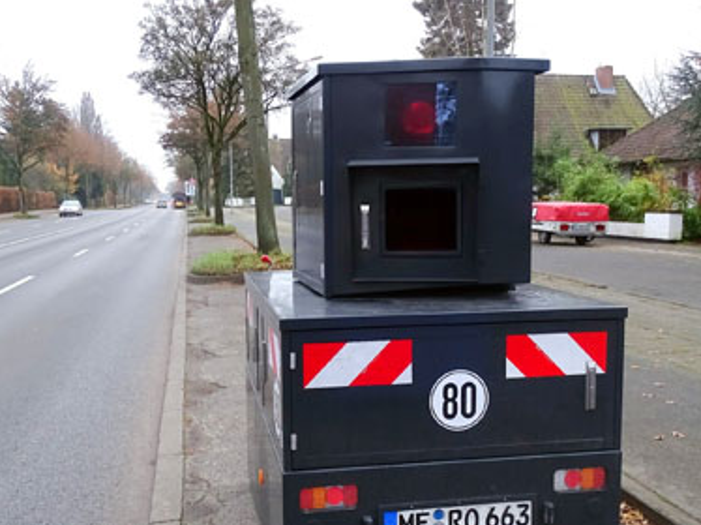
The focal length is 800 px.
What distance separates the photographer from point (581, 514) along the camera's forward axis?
9.90 ft

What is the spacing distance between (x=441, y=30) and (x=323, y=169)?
36.0 m

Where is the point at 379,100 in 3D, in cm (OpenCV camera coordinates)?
(11, -61, 308)

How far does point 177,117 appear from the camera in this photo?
40266 millimetres

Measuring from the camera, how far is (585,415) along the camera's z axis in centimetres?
299

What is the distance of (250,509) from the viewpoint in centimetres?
440

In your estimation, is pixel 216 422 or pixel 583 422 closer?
pixel 583 422

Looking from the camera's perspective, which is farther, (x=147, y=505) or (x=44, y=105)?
(x=44, y=105)

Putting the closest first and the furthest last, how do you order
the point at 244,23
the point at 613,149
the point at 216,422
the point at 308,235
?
the point at 308,235
the point at 216,422
the point at 244,23
the point at 613,149

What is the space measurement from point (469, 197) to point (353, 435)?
1033 mm

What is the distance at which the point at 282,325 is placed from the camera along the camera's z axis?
9.03 ft

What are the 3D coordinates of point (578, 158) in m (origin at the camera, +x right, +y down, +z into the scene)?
(10.37, -4.73, 37.28)

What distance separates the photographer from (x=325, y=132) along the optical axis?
120 inches

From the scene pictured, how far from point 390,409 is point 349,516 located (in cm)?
41

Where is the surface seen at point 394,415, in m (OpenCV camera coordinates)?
(0.16, 0.54, 2.86)

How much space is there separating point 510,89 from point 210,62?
25.3m

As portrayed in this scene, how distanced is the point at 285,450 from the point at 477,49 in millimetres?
29194

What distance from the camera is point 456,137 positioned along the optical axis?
3110 mm

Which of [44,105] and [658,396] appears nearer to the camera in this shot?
[658,396]

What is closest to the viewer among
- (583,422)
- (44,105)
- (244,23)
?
(583,422)

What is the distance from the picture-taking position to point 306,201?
11.9 ft

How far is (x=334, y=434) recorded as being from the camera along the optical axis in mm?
2835

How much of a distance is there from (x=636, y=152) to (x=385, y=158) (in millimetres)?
36277
